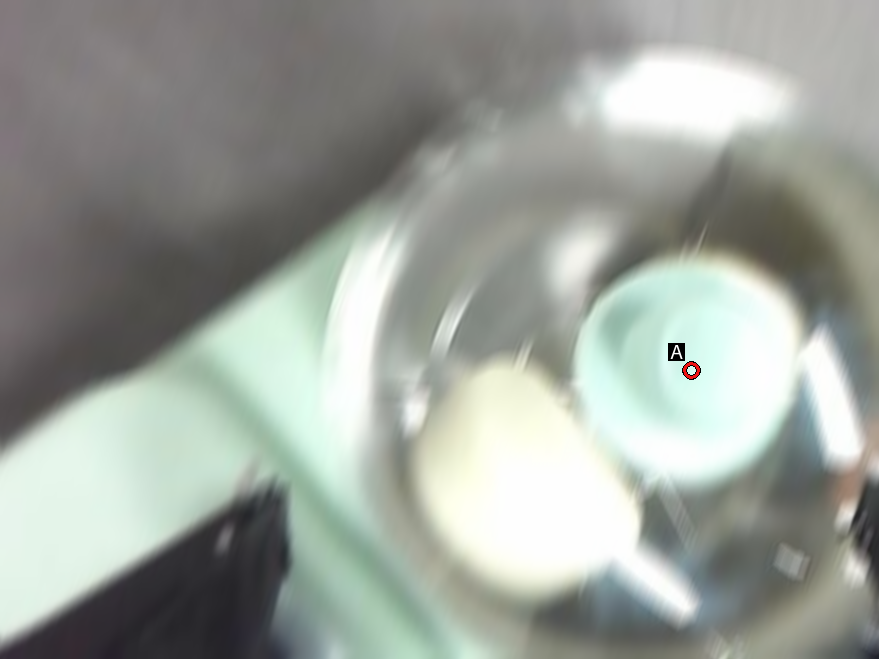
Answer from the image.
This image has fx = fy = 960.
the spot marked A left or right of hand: right
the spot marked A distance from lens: 7 inches
